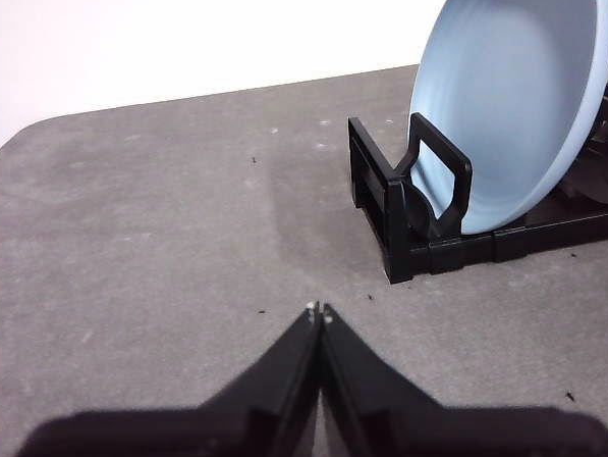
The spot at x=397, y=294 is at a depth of 308 millimeters.
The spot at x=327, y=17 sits 719 millimeters from the camera.
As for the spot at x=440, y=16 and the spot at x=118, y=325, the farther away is the spot at x=440, y=16.
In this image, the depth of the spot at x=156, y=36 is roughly 701 millimeters.
